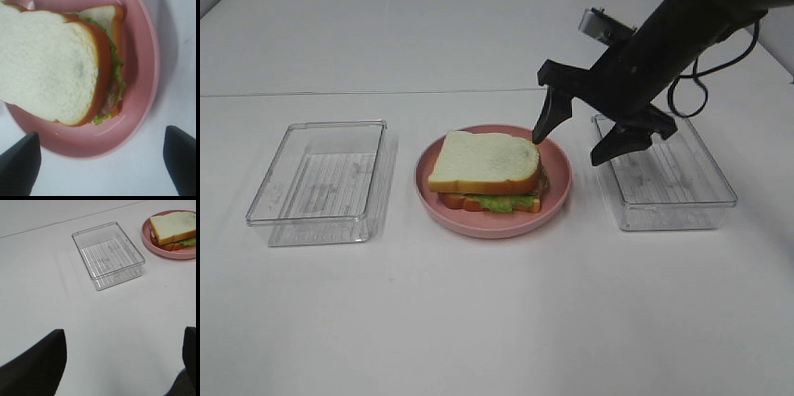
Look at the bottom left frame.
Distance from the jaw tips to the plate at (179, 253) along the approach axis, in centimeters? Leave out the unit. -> 39.9
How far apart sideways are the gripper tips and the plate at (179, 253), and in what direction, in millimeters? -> right 146
